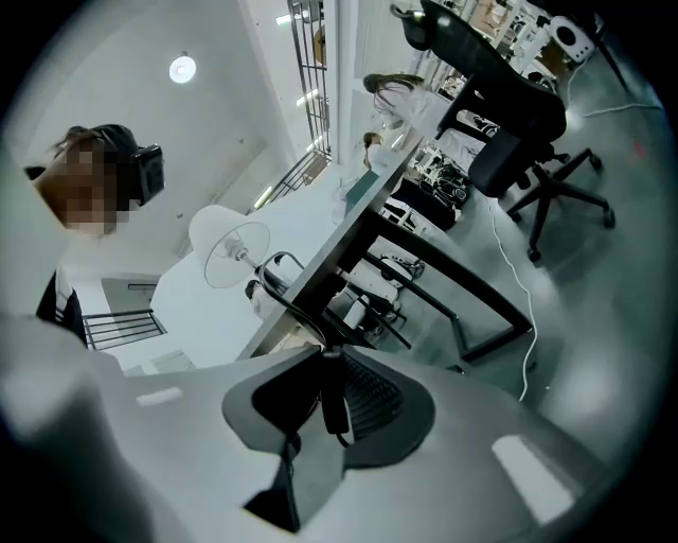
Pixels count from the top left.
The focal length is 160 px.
**Question:** I need the depth offset of the lamp shade near (235, 249) relative to the switch near (333, 401), please. In inches, please.
**Answer:** 11.4 in

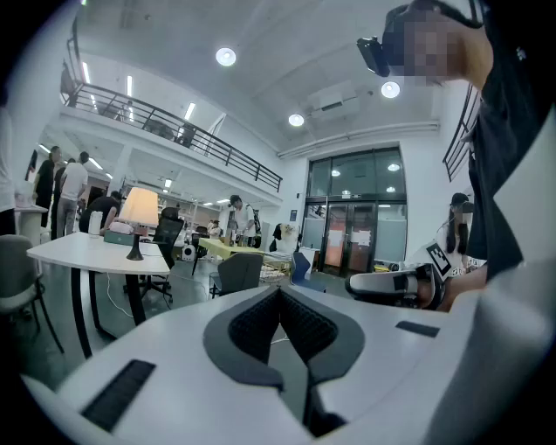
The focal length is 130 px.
**Question:** I need the depth offset of point (171, 236) relative to the grey chair near (239, 270), please. In inches, please.
**Answer:** 10.6 in

